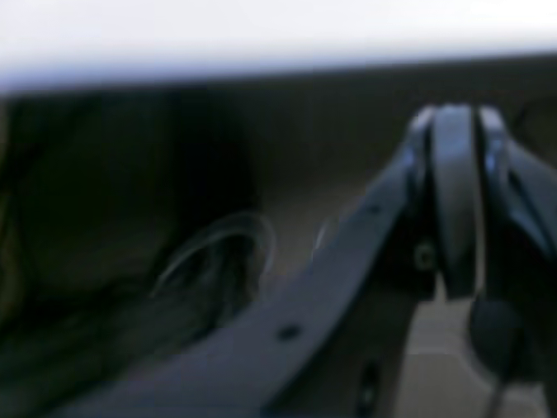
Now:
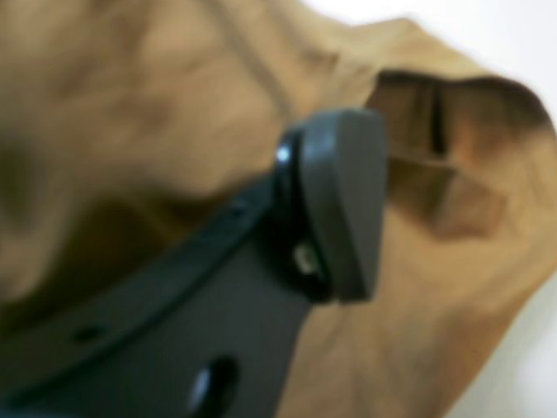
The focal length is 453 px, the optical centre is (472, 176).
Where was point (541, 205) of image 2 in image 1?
out of view
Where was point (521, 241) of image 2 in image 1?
out of view
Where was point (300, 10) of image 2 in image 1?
out of view
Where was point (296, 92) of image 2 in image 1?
out of view
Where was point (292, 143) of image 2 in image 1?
on the gripper
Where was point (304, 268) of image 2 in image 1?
on the gripper
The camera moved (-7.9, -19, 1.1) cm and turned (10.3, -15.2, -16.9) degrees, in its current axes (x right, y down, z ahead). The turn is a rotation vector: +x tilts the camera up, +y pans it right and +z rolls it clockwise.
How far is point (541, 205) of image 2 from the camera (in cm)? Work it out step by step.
Same point in image 1: out of view, so can't triangulate
Depth ≈ 19.5 cm
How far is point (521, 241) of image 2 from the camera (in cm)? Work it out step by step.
Same point in image 1: out of view, so can't triangulate
Depth ≈ 18.8 cm
